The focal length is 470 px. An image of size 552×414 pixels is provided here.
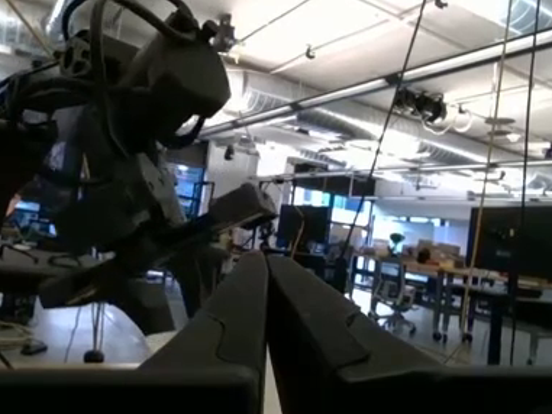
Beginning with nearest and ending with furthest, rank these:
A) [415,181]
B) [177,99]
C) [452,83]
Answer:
1. [177,99]
2. [452,83]
3. [415,181]

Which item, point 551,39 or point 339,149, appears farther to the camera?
point 339,149

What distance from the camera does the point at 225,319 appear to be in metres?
0.071

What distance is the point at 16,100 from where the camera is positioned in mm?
490

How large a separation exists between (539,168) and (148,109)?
5.913m

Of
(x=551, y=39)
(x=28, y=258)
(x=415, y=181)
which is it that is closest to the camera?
(x=28, y=258)

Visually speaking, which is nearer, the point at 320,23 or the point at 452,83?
the point at 320,23

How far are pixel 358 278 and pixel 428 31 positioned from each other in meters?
2.390

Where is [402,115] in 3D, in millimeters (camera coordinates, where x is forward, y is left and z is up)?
(5048, -1304, 967)

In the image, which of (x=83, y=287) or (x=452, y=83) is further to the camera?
(x=452, y=83)

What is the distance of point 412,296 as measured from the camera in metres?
4.234

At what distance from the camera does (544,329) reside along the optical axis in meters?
2.905

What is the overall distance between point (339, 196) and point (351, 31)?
74.14 inches

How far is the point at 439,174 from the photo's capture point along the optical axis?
5135 millimetres

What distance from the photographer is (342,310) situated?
7.7cm

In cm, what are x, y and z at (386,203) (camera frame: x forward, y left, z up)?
(524.6, -117.4, 4.3)

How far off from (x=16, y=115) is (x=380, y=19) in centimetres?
345.0

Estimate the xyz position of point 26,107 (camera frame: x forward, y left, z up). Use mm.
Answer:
(493, 278, 111)

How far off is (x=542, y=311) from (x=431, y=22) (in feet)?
6.824

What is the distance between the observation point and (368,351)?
6.5 cm

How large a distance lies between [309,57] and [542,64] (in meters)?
1.837

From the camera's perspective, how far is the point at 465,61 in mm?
3291

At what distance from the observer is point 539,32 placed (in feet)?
9.111
